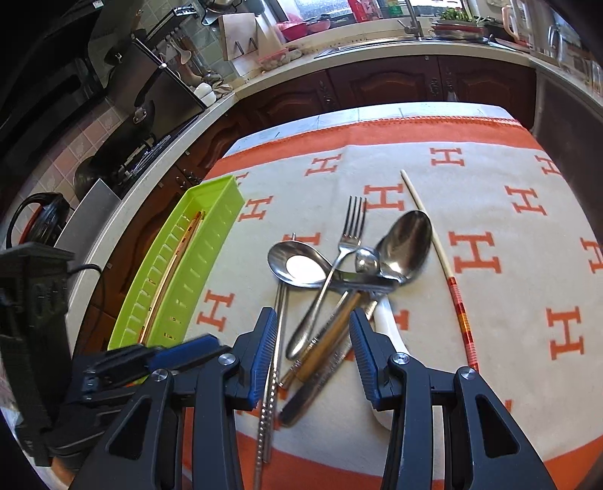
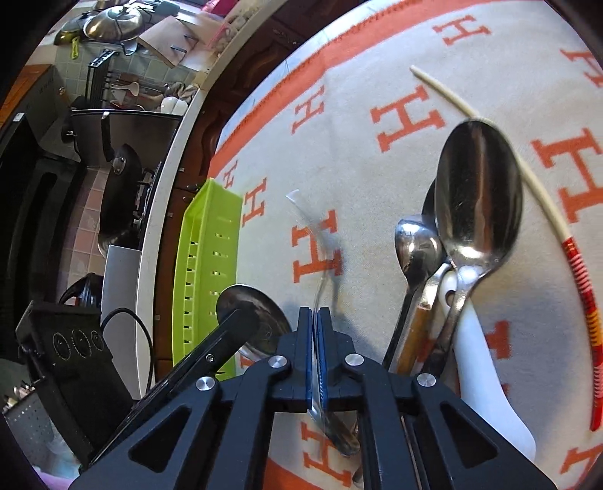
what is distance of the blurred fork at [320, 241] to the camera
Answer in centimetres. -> 14.5
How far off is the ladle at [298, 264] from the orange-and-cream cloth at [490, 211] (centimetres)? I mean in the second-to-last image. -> 20.8
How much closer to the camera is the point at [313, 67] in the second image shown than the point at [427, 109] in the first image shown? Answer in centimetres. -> 13.2
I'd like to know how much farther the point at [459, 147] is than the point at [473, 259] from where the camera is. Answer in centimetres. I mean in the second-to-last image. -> 8.0
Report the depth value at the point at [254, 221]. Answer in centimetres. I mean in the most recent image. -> 21.5
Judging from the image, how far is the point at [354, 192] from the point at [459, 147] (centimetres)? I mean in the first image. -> 17.4
